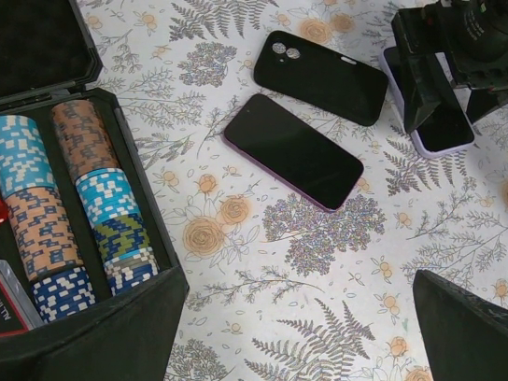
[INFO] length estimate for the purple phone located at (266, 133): 15 centimetres
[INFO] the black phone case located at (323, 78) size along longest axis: 15 centimetres
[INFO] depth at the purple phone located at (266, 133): 43 centimetres
